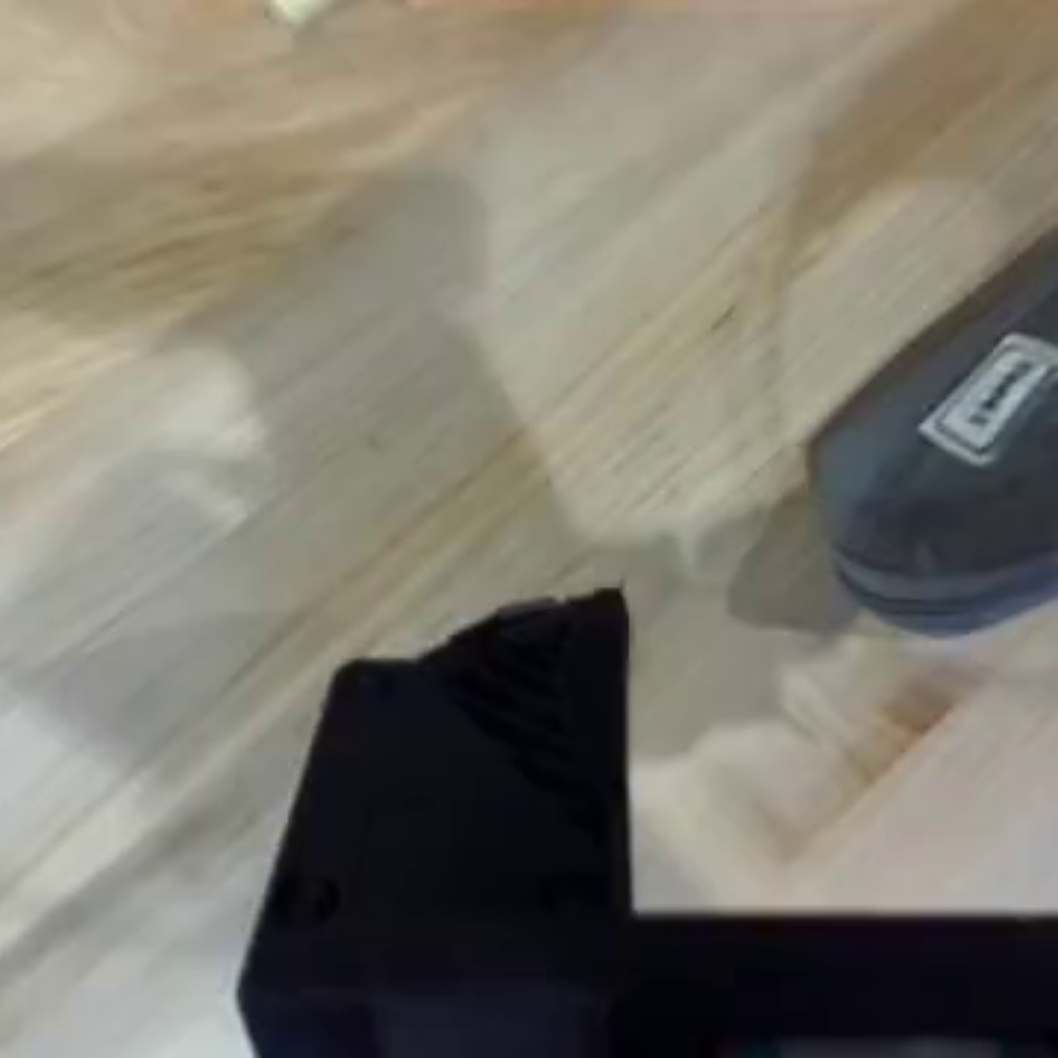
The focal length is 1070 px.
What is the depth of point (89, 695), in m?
0.261
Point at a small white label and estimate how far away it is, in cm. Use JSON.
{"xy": [971, 421], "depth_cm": 28.1}
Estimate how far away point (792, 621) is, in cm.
32.2
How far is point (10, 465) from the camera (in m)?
0.247
